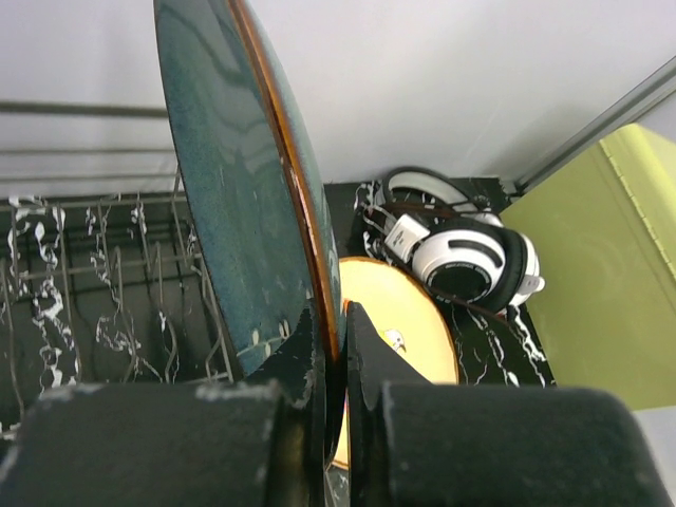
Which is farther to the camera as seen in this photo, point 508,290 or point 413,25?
point 508,290

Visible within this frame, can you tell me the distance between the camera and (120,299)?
349 millimetres

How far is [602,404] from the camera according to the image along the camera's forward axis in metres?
0.033

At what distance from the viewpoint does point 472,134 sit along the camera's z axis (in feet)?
1.633

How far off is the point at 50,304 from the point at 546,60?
19.77 inches

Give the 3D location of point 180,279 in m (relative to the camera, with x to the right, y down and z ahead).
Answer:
(-0.148, 0.020, 0.378)

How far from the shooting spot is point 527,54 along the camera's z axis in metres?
0.390

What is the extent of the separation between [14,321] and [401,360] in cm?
34.5

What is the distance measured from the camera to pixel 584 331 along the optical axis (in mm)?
475

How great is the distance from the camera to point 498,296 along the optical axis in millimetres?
434

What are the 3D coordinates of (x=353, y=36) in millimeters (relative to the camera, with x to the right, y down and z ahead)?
(8, -166, 309)

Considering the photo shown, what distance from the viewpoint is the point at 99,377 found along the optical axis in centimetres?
31.9

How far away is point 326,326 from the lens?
0.341ft

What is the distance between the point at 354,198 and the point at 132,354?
0.294m

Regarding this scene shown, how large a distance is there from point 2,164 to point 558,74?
521 millimetres

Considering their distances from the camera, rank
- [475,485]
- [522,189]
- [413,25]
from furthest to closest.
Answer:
[522,189] > [413,25] > [475,485]

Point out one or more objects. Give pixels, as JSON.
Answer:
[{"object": "dark teal plate", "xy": [238, 211]}]

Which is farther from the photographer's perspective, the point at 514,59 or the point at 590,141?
the point at 590,141
